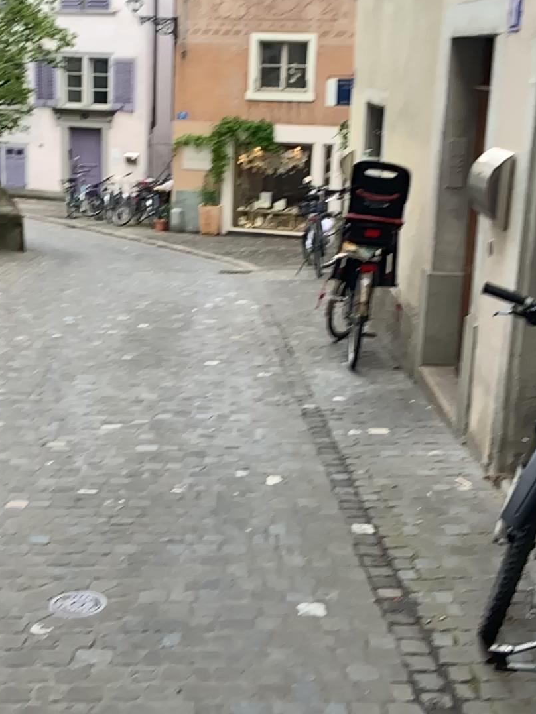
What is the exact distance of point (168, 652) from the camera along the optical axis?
3.16m

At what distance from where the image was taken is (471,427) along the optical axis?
16.5ft

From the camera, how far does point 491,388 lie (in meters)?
4.88

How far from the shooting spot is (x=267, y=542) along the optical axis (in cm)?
401

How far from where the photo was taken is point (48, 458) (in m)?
4.93

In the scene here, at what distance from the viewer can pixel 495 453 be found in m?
4.83

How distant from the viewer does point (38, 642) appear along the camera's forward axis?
125 inches

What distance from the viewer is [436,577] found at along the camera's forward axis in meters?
3.75

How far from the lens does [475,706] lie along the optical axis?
292 cm
